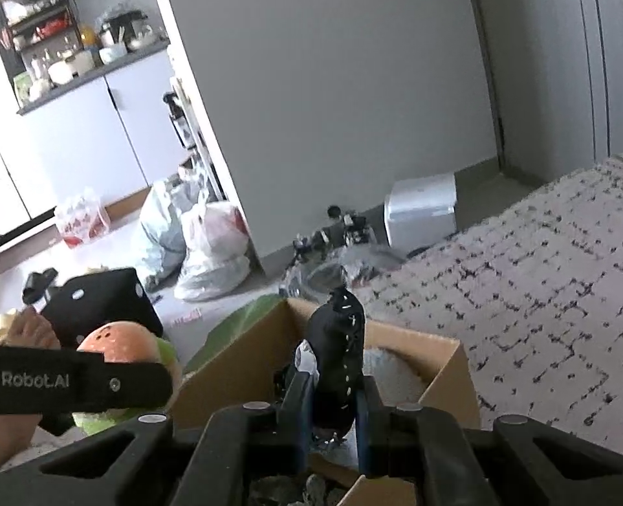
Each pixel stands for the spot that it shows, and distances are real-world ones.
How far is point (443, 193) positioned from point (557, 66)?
50.9 cm

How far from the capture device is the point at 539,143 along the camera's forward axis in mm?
1403

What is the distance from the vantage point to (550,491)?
2.24 inches

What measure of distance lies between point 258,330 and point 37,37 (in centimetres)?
276.5

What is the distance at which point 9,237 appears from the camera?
2708 mm

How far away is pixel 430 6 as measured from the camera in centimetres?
133.0

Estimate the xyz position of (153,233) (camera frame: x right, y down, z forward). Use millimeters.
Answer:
(-536, -67, 1576)

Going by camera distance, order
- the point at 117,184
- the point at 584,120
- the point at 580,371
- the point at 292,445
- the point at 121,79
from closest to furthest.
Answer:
the point at 292,445
the point at 580,371
the point at 584,120
the point at 121,79
the point at 117,184

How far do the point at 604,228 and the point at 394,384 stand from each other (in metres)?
0.314

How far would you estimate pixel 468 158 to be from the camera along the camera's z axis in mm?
1593

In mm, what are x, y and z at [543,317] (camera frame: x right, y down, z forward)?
(200, 55, 381)

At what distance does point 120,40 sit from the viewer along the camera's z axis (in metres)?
2.209

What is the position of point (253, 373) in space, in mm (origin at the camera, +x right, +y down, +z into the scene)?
(-43, 88, 349)

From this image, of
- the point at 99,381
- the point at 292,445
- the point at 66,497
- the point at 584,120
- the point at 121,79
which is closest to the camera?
the point at 66,497

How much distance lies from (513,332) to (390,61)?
118.2cm

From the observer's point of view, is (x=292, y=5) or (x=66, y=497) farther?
(x=292, y=5)

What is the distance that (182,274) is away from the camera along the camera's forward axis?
1.519 meters

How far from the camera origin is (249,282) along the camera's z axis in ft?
4.876

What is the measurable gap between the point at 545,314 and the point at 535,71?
46.24 inches

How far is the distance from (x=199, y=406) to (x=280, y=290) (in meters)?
0.990

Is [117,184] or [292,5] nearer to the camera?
[292,5]

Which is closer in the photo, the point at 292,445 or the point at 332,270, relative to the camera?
the point at 292,445

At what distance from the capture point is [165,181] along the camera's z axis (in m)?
1.621
